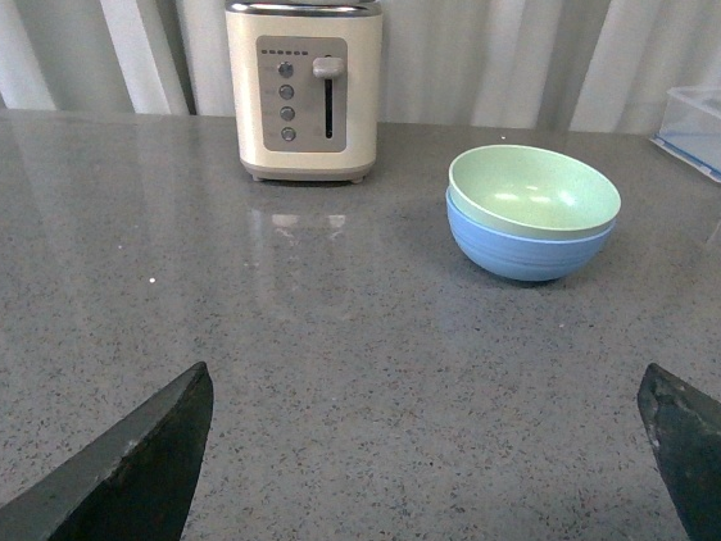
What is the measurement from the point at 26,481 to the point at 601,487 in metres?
0.287

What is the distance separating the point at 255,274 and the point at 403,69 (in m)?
0.455

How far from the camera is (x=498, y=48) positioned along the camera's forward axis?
28.04 inches

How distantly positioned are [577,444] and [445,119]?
23.98 inches

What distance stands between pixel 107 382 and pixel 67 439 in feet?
0.139

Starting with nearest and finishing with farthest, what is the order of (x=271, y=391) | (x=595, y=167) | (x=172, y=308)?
1. (x=271, y=391)
2. (x=172, y=308)
3. (x=595, y=167)

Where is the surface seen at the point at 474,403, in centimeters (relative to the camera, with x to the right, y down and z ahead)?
(6.7, 7.9, 30.2)

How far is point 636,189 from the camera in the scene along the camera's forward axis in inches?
23.24

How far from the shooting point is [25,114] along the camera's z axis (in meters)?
0.786

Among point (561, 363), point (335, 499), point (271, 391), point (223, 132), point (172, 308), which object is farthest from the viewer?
point (223, 132)

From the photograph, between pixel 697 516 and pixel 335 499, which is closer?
pixel 697 516

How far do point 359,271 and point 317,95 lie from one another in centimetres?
19.1

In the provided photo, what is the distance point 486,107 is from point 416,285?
0.466m

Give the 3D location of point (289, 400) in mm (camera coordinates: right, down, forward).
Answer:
(-42, 76, 301)

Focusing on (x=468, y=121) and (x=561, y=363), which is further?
(x=468, y=121)

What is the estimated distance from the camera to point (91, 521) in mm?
64

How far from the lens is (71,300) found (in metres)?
0.380

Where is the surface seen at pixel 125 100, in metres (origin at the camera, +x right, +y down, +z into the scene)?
(-0.364, -0.263, 0.798)

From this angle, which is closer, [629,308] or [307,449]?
[307,449]

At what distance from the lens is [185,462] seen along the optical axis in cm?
8.8

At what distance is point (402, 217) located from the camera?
506mm

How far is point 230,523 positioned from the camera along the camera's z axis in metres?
0.236

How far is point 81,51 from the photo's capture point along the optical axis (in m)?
0.769
